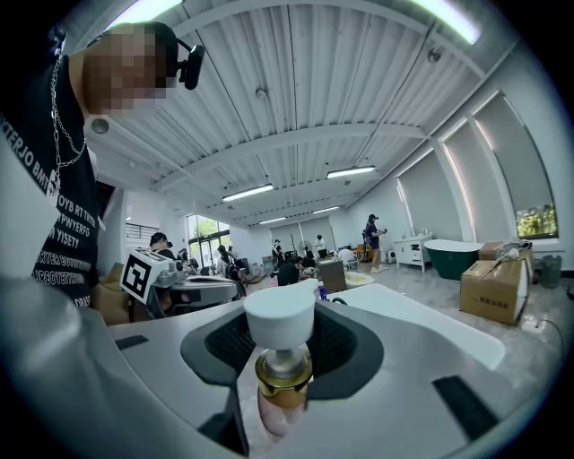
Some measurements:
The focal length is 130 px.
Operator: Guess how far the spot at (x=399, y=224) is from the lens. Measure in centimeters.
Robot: It's 344.0 cm away.
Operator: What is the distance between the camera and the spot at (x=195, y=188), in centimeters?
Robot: Looks like 269.7 cm.
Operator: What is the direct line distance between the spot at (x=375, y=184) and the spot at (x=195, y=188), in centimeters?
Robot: Close to 541.6 cm.
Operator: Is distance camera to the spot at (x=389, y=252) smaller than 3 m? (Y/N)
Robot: N
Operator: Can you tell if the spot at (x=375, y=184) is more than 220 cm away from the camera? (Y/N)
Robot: Y
